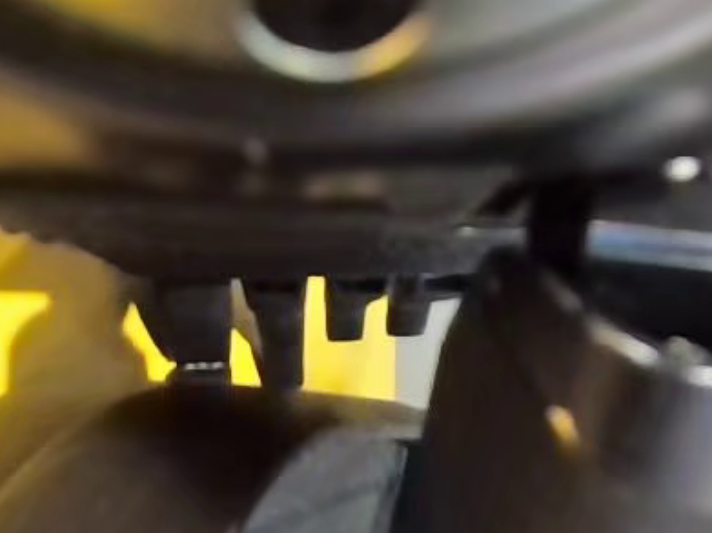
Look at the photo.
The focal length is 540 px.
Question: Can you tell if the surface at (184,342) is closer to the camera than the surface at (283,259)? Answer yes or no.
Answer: No

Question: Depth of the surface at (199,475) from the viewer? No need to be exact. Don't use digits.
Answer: Seven centimetres

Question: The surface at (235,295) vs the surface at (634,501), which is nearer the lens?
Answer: The surface at (634,501)

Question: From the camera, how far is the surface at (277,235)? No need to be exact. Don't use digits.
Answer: Seven centimetres

